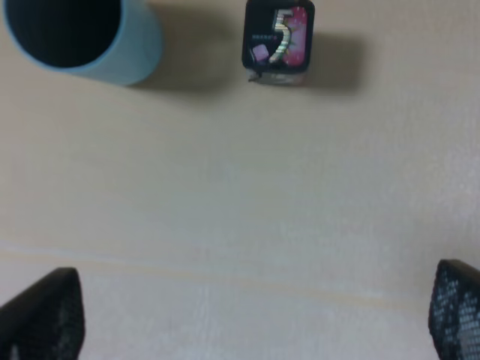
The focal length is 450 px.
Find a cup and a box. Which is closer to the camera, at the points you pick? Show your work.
Cup: at (79, 34), depth ≈ 32.2 cm
Box: at (279, 42), depth ≈ 26.5 cm
Compare the depths: 26.5 < 32.2
Answer: box
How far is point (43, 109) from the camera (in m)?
0.367
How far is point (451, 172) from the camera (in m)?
0.342
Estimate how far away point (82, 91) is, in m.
0.361
